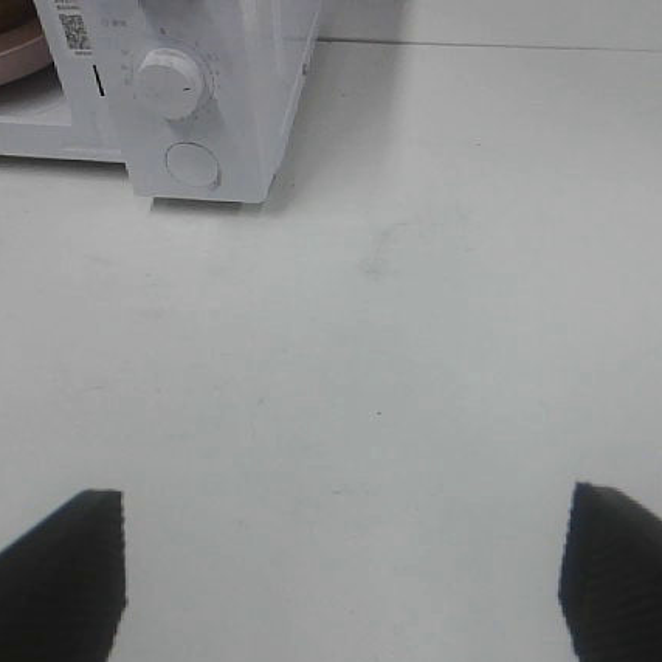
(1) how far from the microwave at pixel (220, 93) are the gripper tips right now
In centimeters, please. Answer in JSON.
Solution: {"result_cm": 39.1}
